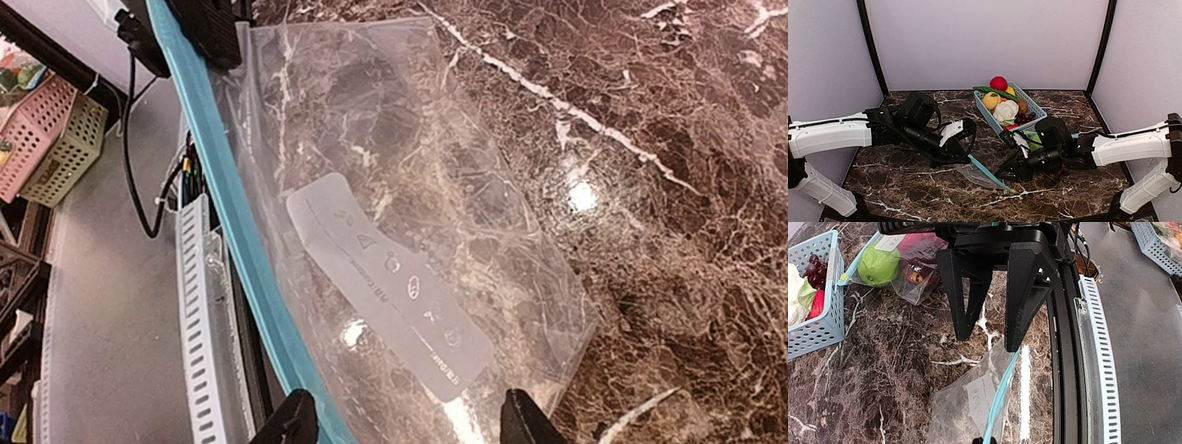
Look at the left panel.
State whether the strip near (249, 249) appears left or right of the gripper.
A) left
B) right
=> A
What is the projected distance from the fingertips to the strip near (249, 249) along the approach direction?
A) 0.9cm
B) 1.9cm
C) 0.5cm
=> B
